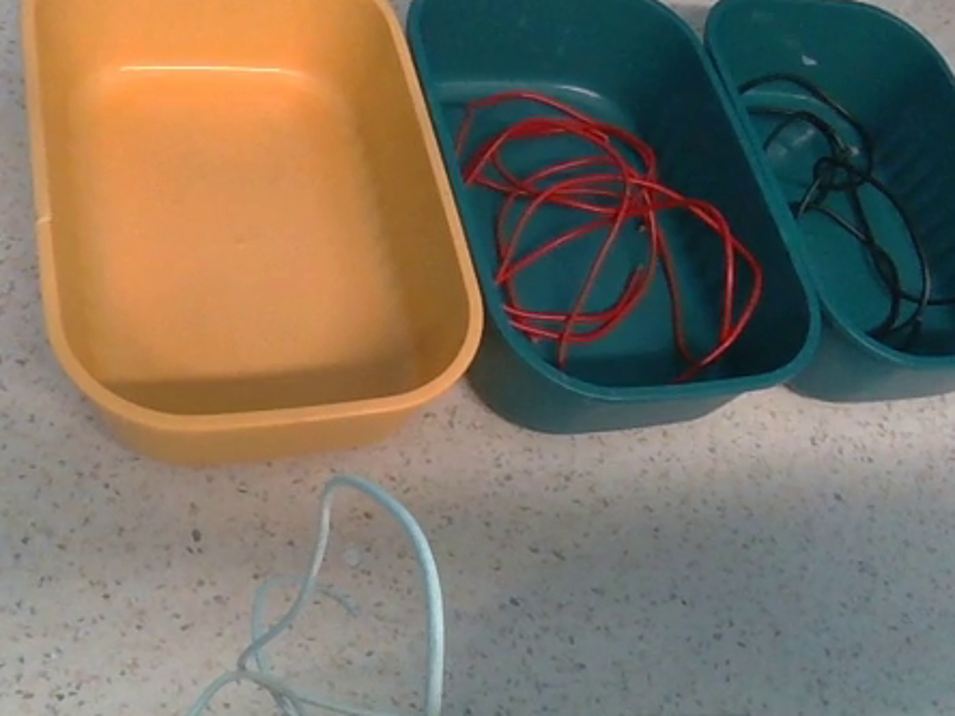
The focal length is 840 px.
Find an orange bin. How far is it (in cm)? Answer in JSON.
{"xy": [259, 284], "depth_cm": 38.8}
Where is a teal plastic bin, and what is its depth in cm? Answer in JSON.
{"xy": [880, 69], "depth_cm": 51.0}
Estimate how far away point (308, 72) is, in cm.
43.3
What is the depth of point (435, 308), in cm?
36.5
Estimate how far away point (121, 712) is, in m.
0.306
